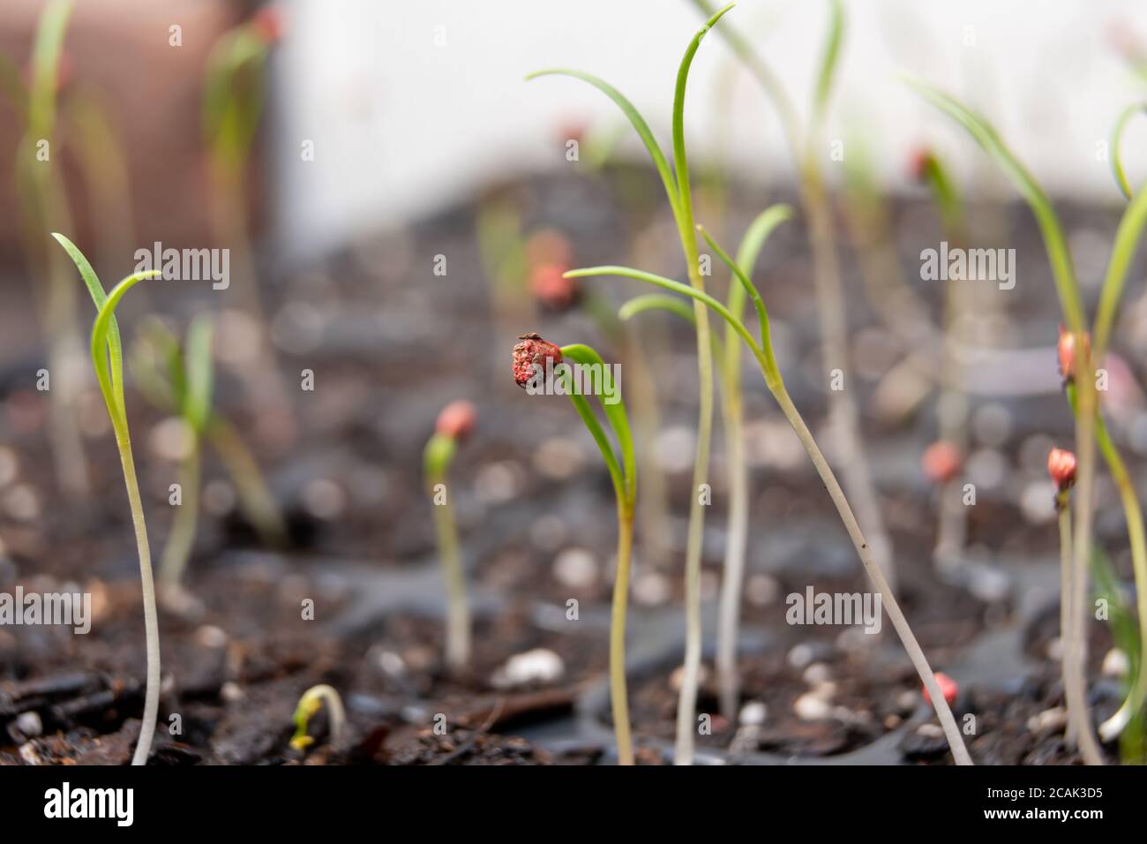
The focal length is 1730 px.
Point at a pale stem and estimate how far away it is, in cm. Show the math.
Location: (840, 362)
Edges: (805, 159), (891, 583)
Size in pixels = sqrt((891 - 805)^2 + (583 - 159)^2) = 433 px
Physical size: about 4.5 cm
Distance = focal length * physical size / size in pixels = 1730 * 4.5 / 433 = 18.0 cm
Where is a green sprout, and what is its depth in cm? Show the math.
Location: (116, 412)
Edges: (65, 237), (144, 762)
Size in pixels = sqrt((144 - 65)^2 + (762 - 237)^2) = 531 px
Physical size: about 4.1 cm
Distance = focal length * physical size / size in pixels = 1730 * 4.1 / 531 = 13.4 cm
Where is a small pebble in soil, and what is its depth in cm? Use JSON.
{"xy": [528, 669], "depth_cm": 17.3}
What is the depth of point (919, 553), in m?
0.195
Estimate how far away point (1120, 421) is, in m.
0.225
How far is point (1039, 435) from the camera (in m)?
0.228
